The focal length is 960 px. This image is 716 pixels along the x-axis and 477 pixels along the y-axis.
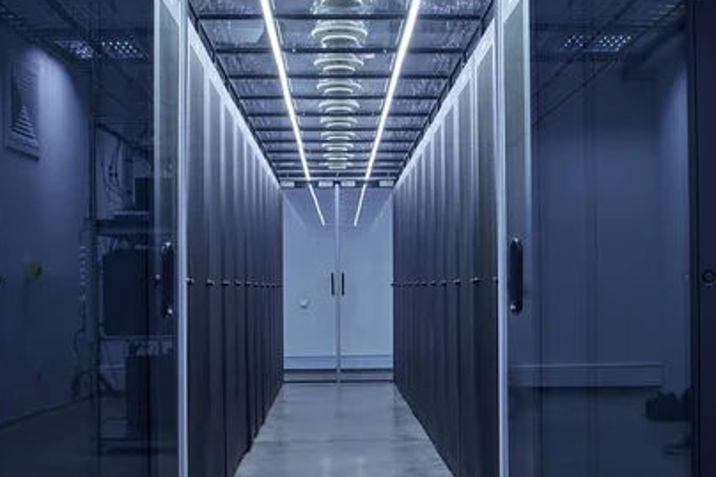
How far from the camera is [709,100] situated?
380cm

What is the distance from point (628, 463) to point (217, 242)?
10.2ft

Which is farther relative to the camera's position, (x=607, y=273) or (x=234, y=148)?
(x=234, y=148)

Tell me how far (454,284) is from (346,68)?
1.77m

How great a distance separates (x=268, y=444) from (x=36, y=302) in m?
4.71

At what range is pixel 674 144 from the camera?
3.78 m

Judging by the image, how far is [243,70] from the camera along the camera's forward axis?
709cm

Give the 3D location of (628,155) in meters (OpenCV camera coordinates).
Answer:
(1.06, -0.33, 3.76)

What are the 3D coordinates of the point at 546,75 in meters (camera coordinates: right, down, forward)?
(0.74, -0.64, 3.79)

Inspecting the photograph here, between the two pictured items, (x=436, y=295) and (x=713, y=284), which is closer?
(x=713, y=284)

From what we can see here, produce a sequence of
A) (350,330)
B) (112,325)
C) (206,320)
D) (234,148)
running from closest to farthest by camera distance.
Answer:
(112,325), (206,320), (234,148), (350,330)

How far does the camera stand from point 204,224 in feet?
17.6

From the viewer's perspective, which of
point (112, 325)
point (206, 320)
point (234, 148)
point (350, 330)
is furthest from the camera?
point (350, 330)

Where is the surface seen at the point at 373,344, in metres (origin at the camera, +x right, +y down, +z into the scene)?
(0.24, 1.71, 15.43)

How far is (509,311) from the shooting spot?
4.05 meters

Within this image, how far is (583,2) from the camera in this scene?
3774mm

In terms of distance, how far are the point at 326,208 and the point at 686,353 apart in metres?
11.7

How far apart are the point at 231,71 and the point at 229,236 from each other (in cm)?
129

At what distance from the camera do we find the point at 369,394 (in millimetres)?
12160

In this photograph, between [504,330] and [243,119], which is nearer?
[504,330]

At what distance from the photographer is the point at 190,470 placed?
4.70 meters

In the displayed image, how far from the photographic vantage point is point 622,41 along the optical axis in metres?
3.78

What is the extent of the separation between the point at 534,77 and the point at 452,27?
249cm
